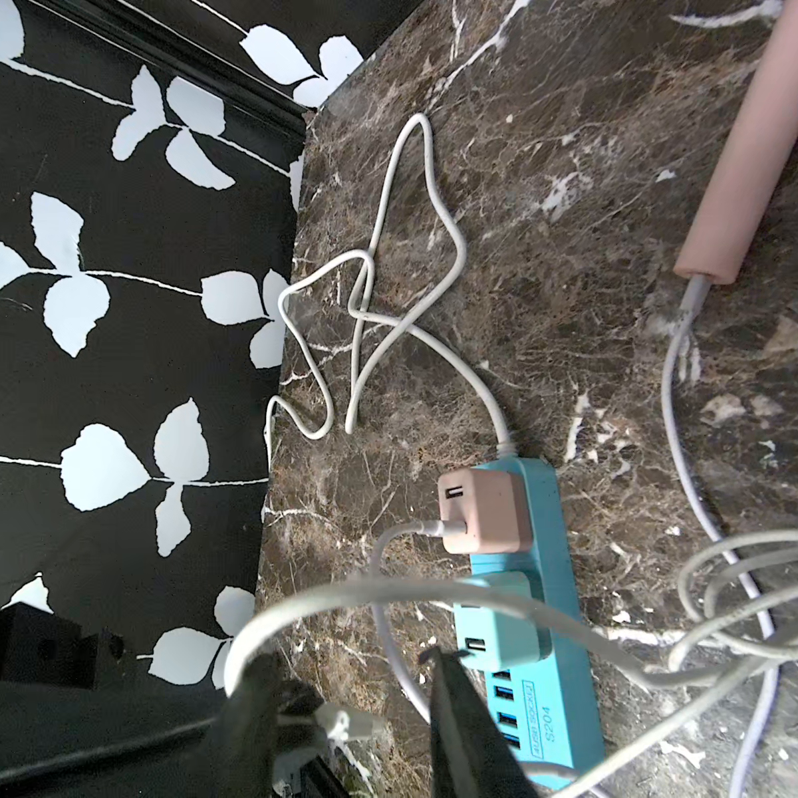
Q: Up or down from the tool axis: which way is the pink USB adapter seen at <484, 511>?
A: Go down.
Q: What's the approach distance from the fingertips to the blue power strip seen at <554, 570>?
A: About 12.4 centimetres along the axis.
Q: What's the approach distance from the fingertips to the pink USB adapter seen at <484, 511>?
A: About 12.2 centimetres along the axis.
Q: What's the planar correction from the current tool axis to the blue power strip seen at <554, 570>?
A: It's 11.2 centimetres to the right and 9.8 centimetres down in the gripper's frame.
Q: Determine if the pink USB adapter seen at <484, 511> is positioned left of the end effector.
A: no
